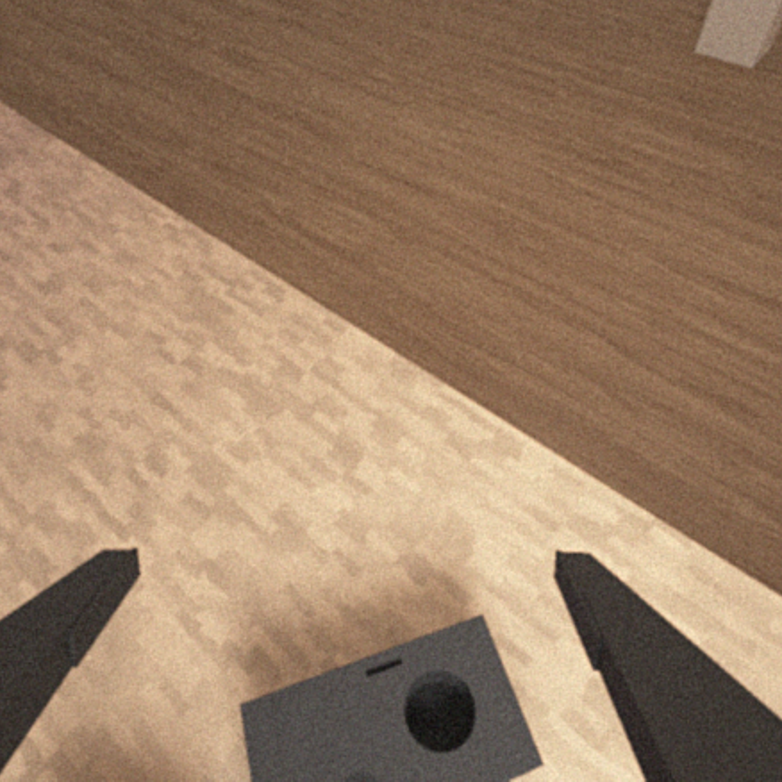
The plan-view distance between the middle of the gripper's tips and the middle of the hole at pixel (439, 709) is 30 millimeters.
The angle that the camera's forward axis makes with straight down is 35 degrees.
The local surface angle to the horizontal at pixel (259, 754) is 0 degrees.
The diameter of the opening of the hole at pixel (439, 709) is 41 millimeters.
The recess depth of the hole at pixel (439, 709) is 36 millimeters.
